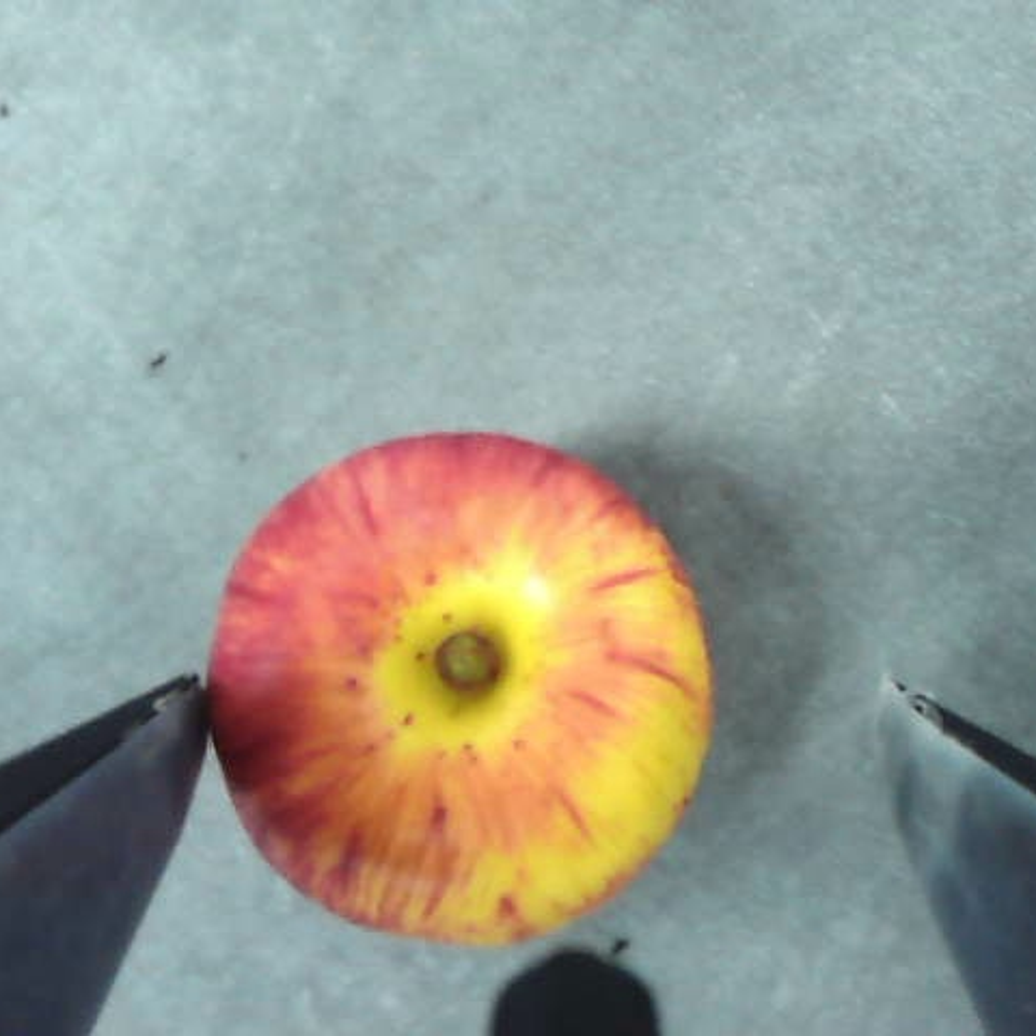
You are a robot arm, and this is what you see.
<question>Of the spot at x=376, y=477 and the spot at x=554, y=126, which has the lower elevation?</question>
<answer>spot at x=554, y=126</answer>
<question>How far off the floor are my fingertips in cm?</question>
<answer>4.0</answer>
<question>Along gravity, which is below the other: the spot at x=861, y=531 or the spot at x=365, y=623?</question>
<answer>spot at x=861, y=531</answer>
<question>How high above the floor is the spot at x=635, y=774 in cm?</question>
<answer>6.0</answer>
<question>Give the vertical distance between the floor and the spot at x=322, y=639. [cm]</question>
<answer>6.2</answer>
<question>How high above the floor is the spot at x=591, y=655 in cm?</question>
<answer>6.2</answer>
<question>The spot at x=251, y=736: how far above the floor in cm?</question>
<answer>6.1</answer>
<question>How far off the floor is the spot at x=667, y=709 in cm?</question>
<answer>6.0</answer>
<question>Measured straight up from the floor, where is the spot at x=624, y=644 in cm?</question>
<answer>6.1</answer>
